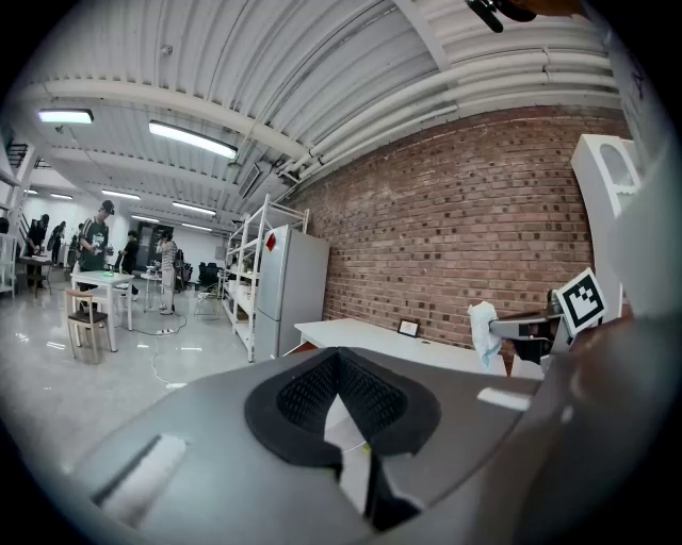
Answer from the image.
Q1. Say the depth of the surface at (282, 129). Use centimetres. Round it.
A1. 164cm

Q2. Determine the distance from the surface at (427, 270) to the surface at (327, 193). Use centimetres. Round it.
A2. 160cm

Q3. How far into the scene is the surface at (291, 190), counting from the camera? Use centimetres. Round it.
A3. 248cm

Q4. What is the depth value of the surface at (418, 295)? Use centimetres. Round it.
A4. 109cm

Q5. What's the camera's distance to the surface at (327, 193)? Use centimetres. Round it.
A5. 200cm

